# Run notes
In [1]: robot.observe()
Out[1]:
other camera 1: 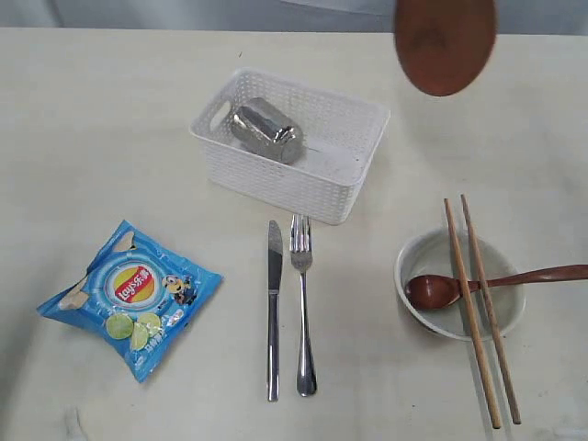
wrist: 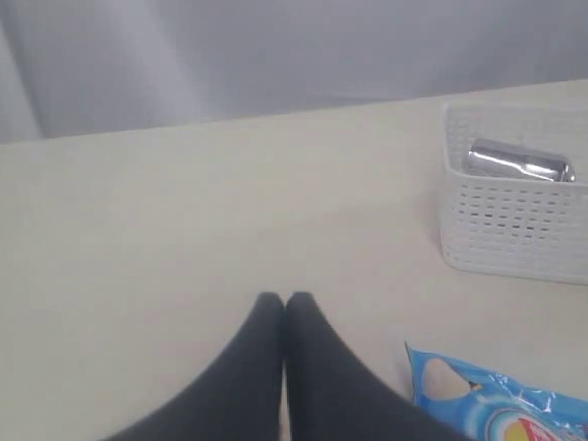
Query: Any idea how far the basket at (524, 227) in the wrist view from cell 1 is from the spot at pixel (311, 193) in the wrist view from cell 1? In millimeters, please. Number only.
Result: 214
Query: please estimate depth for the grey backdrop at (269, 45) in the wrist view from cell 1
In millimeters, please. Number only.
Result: 672
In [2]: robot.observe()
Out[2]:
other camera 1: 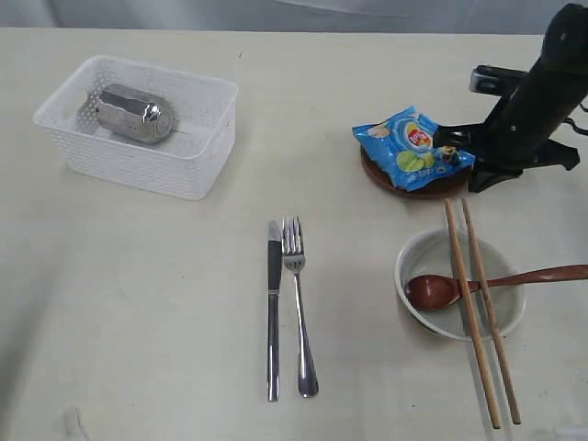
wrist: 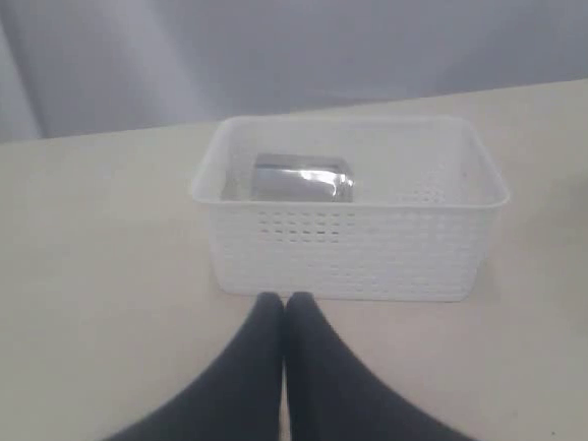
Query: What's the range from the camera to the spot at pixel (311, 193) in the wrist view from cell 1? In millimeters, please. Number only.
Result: 513
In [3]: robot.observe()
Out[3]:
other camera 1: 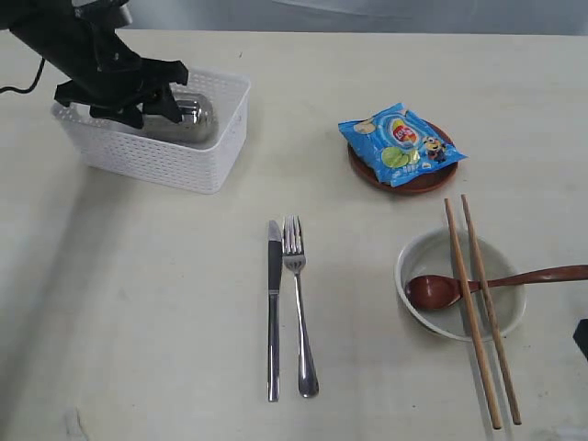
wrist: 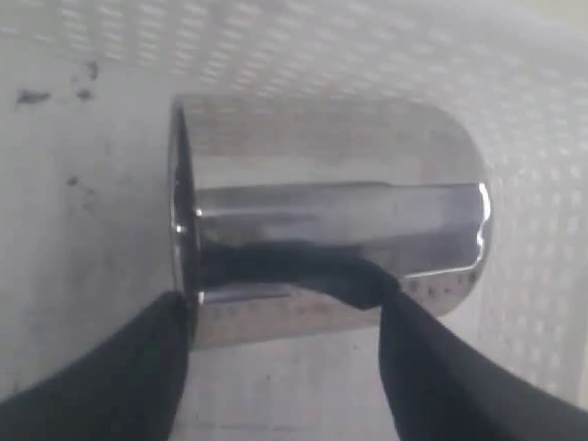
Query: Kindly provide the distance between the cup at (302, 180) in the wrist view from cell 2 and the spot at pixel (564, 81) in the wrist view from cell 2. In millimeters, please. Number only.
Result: 532
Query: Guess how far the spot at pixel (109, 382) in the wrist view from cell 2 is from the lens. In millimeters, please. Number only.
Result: 329
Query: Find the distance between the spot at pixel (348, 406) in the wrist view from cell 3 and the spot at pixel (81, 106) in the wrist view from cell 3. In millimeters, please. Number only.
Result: 152
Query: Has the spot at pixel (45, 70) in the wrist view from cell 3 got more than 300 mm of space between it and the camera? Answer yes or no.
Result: no
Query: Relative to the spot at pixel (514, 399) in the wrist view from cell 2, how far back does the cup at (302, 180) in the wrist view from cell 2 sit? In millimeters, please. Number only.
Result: 128
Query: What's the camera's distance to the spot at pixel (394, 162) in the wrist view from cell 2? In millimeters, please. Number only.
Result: 470
